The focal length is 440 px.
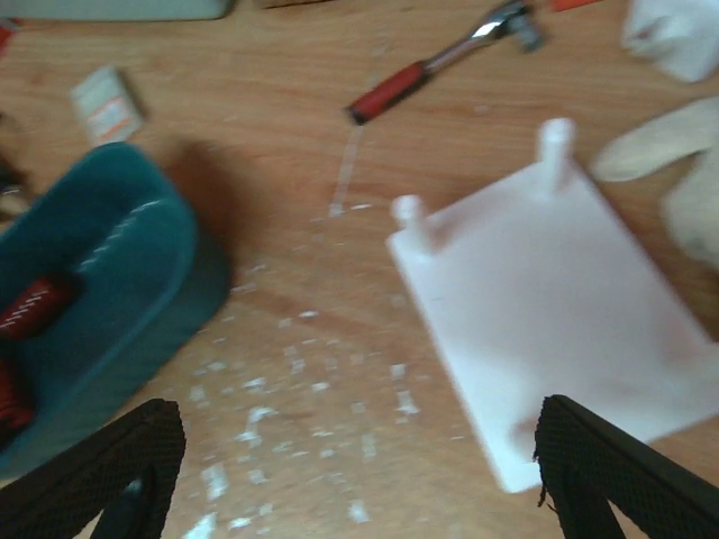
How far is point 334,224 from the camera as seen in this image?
0.317m

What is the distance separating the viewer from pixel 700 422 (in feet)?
0.690

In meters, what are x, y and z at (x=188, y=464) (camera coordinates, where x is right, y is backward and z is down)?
(-0.112, -0.289, 0.132)

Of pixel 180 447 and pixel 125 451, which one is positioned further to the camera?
pixel 180 447

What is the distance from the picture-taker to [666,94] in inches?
10.65

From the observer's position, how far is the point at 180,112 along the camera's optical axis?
1.364 feet

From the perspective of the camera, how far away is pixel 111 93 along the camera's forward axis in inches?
17.07

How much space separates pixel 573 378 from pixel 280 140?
0.906 ft

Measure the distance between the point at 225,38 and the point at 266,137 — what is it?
0.145 metres

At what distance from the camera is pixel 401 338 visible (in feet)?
0.894

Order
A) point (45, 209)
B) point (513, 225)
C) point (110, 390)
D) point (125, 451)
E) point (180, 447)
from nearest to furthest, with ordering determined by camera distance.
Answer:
point (125, 451), point (180, 447), point (513, 225), point (110, 390), point (45, 209)

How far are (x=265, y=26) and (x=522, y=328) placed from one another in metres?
0.368

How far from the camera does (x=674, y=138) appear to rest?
9.57 inches

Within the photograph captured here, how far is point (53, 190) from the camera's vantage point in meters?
0.331

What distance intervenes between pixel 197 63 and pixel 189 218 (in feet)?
0.790

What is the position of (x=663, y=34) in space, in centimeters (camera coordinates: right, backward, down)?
(18.2, -25.6, -13.8)

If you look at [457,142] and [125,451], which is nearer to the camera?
[125,451]
